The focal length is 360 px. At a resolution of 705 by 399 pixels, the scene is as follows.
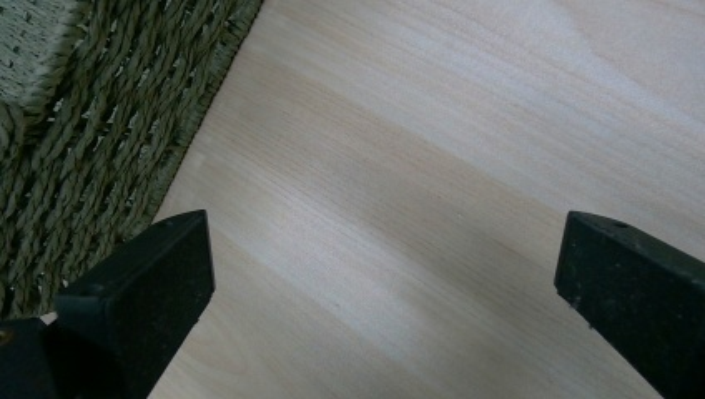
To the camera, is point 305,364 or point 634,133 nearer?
point 634,133

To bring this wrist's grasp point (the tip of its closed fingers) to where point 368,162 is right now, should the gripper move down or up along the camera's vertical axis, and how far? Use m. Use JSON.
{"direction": "up", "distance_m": 0.022}

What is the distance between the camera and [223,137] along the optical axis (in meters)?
0.171

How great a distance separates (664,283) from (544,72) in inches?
3.58

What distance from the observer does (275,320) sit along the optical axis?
6.47 inches

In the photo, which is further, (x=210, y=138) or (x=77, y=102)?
(x=210, y=138)

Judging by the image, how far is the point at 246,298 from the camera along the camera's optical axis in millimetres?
169

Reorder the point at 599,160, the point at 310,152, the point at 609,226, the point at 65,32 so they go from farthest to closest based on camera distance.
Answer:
the point at 310,152
the point at 599,160
the point at 65,32
the point at 609,226

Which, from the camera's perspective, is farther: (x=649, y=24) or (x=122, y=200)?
(x=122, y=200)

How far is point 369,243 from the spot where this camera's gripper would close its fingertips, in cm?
4.0

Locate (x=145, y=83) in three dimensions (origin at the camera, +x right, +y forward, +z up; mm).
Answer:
(-78, 135, 43)

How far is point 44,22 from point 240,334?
7.98 inches

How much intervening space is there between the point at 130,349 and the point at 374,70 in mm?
128

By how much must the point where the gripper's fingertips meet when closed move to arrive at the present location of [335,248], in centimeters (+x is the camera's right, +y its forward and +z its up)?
(-1.6, 4.3, -1.5)

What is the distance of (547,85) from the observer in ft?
0.426

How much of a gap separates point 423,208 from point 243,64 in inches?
4.16

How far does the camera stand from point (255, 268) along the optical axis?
16.7 centimetres

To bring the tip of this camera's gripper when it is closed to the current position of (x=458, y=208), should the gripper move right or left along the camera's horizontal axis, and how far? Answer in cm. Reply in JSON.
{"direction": "right", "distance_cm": 3.2}

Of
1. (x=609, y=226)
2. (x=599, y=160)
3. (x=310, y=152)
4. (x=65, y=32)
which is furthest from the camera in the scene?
(x=310, y=152)

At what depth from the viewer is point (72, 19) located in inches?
4.00

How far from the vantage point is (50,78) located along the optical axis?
4.19 inches

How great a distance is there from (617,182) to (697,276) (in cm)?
7.4

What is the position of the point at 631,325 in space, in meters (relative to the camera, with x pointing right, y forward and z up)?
(0.055, 0.071, -0.025)

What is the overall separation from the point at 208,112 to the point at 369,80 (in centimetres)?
8.0

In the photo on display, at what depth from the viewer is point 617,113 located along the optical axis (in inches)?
4.85

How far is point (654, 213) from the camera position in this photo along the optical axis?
120mm

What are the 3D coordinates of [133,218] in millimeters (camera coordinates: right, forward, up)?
(-103, 170, -9)
